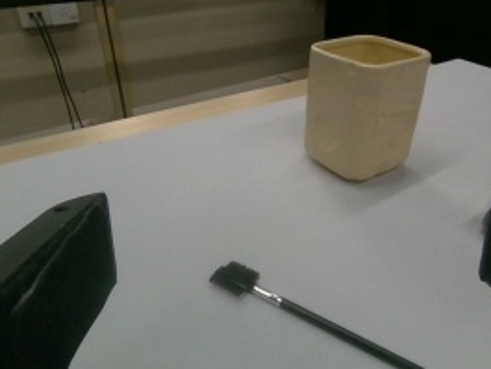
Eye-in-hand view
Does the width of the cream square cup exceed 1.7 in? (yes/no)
yes

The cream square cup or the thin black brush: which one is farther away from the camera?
cream square cup

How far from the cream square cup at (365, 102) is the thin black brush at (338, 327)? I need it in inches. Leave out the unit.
6.7

